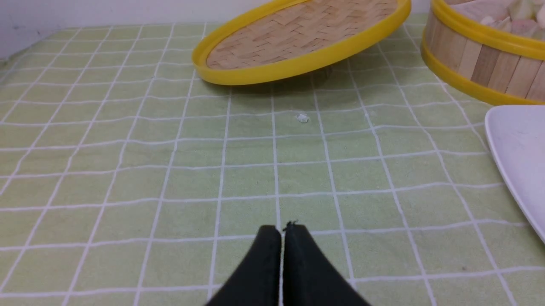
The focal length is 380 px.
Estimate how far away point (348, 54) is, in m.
0.353
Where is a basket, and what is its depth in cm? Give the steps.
Pixel: (485, 60)
Endpoints: (465, 93), (499, 30)
Span in pixels = √((499 - 465)² + (93 - 30)²) = 72 px
Actual span ≈ 7.0 cm
Depth = focal length × actual span / span in pixels = 380 × 7.0 / 72 = 36.9 cm
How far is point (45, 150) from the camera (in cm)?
37.1
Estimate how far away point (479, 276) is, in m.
0.256
